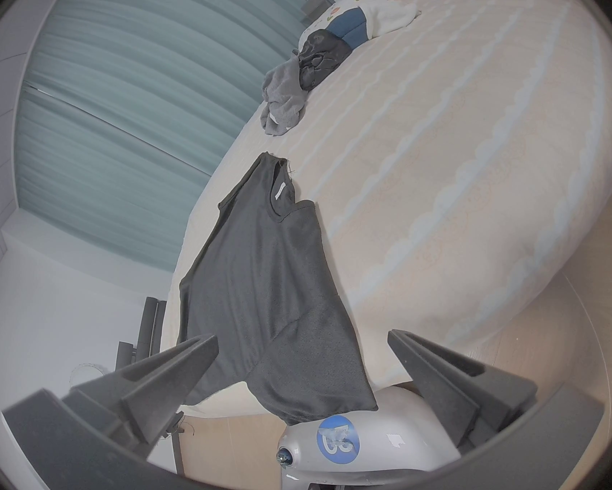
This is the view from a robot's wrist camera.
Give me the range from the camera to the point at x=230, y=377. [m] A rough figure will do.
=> 0.24m
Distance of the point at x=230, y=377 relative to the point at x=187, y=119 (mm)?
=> 1827mm
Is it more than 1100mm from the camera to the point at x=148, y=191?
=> Yes
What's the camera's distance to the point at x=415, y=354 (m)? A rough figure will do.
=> 0.07m
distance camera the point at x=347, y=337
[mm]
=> 142mm
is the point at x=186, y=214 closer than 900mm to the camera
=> No
